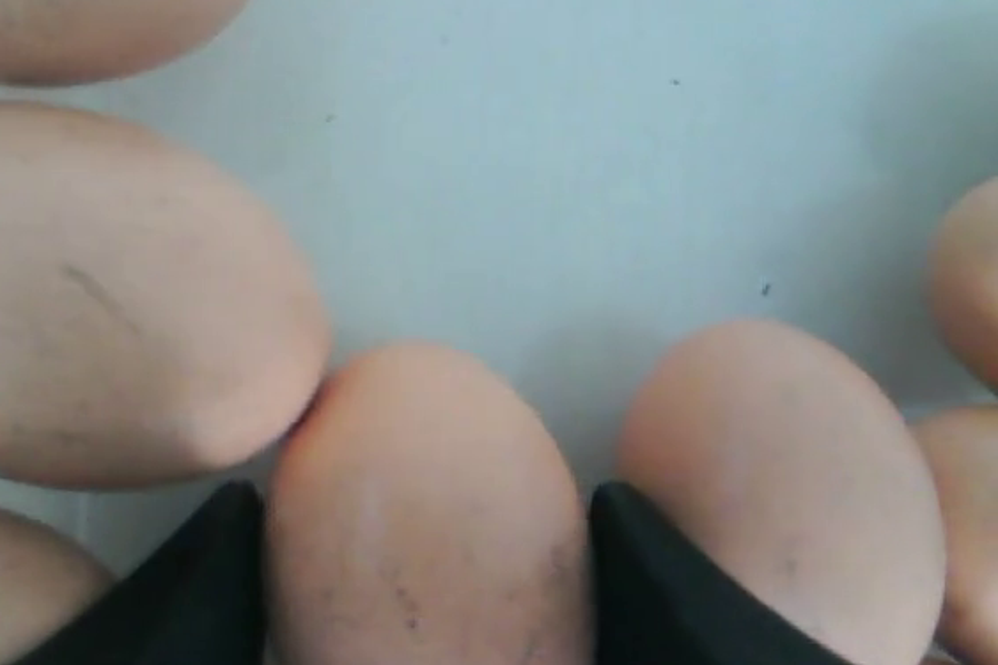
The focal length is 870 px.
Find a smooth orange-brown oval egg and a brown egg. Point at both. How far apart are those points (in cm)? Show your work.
Smooth orange-brown oval egg: at (959, 437), depth ≈ 12.9 cm
Brown egg: at (428, 536), depth ≈ 9.7 cm
Gap across the image ≈ 7.8 cm
Depth gap = 12.9 − 9.7 = 3.2 cm
Straight-line distance = √(gap across the image² + depth gap²) = √(7.8² + 3.2²) = 8.4 cm
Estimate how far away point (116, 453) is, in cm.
9.1
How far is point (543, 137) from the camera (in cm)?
14.8
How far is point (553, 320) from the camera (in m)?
0.148
